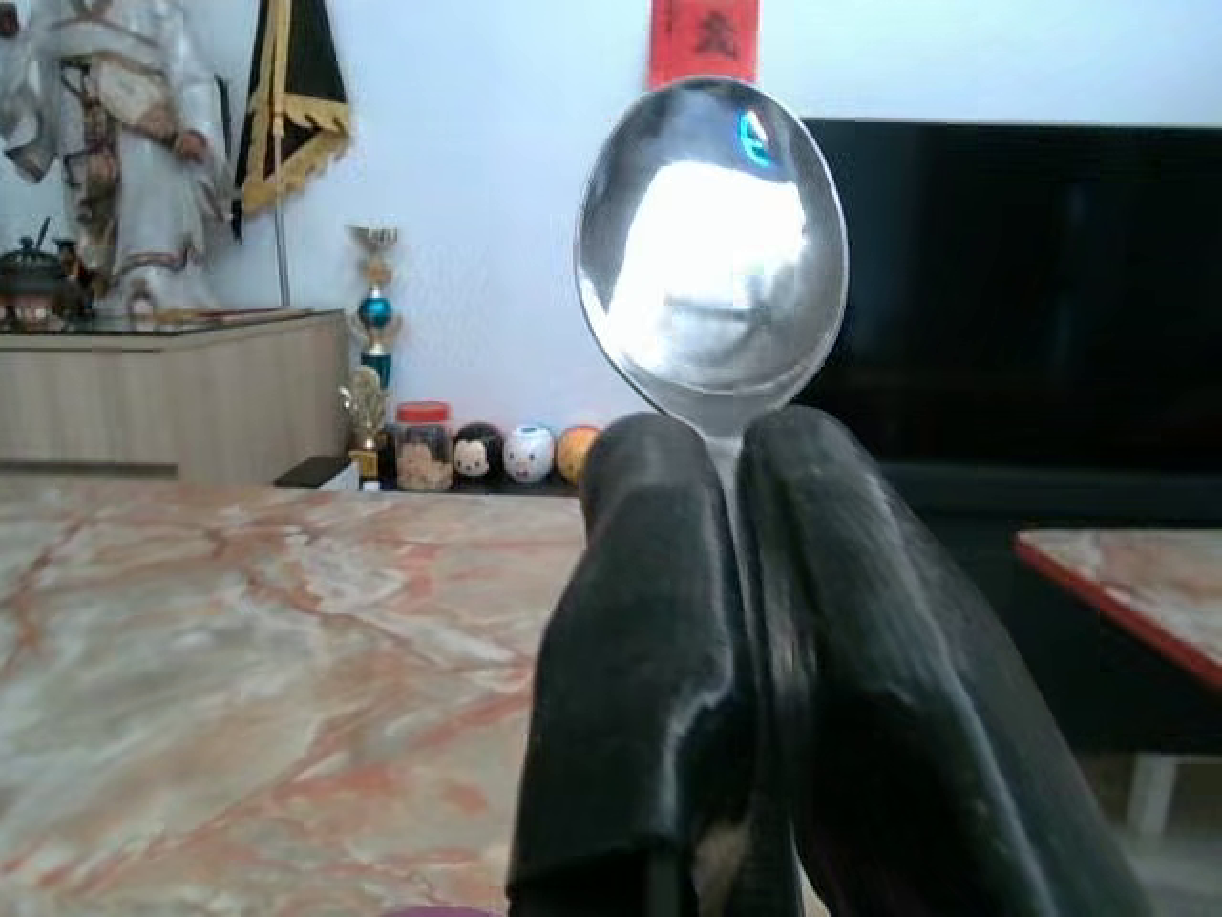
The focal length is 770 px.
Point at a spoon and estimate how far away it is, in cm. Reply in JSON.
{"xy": [711, 237], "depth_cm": 11.3}
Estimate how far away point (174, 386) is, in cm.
100.1
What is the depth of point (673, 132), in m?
0.113
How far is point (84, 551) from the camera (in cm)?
70.7
